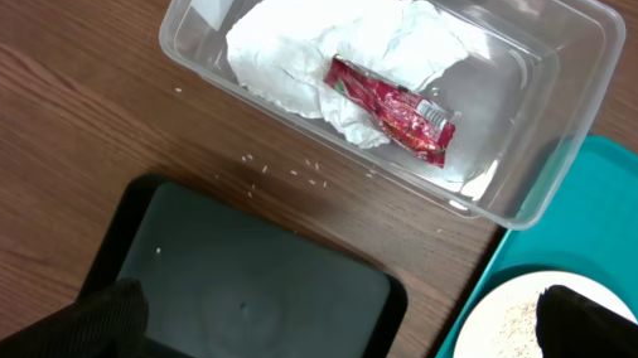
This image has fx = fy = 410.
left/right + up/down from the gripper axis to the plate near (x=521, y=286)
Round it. right: 17 centimetres / down: 21 centimetres
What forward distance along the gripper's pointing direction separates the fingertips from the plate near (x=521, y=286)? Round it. 23 centimetres
